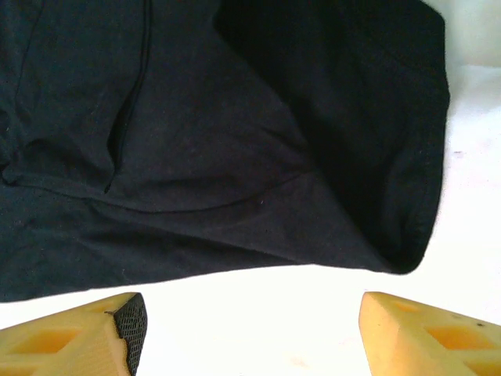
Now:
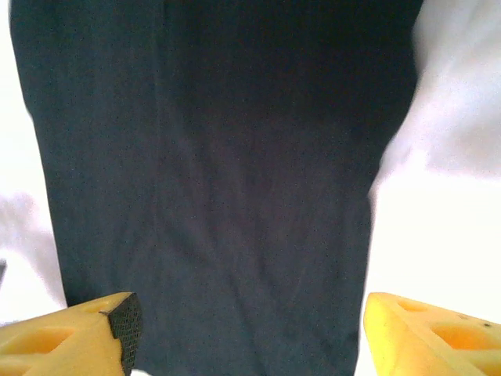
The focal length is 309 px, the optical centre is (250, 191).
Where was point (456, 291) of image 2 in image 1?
[189, 342]
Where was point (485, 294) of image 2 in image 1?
[199, 344]
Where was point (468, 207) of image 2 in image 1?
[180, 301]
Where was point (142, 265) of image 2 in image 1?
hidden
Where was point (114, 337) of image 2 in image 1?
on the gripper
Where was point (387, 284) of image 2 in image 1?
[162, 339]
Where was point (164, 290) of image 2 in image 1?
hidden
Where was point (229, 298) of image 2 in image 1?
hidden
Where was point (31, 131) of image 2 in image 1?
out of view
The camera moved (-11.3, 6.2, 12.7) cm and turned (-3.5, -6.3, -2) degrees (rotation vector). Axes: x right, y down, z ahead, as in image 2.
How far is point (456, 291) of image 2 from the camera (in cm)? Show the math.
Match in image 1: (189, 342)
Lens distortion: small
Corrected for the turn = (189, 342) rotated by (3.5, 6.3, 2) degrees = (220, 316)
Disparity in x = 220 - 456 = -236 px
Pixels from centre = 220 - 250 = -30 px
Depth = (focal length * move right - pixels from centre * move ahead) / disparity = (309 * (-11.3) - (-30) * 12.7) / (-236) = (-3491.7 - (-381)) / (-236) = -3110.7 / (-236) = 13.2 cm
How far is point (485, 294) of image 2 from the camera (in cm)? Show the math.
Match in image 1: (199, 344)
Lens distortion: small
Corrected for the turn = (199, 344) rotated by (3.5, 6.3, 2) degrees = (230, 318)
Disparity in x = 230 - 485 = -255 px
Pixels from centre = 230 - 250 = -20 px
Depth = (focal length * move right - pixels from centre * move ahead) / disparity = (309 * (-11.3) - (-20) * 12.7) / (-255) = (-3491.7 - (-254)) / (-255) = -3237.7 / (-255) = 12.7 cm
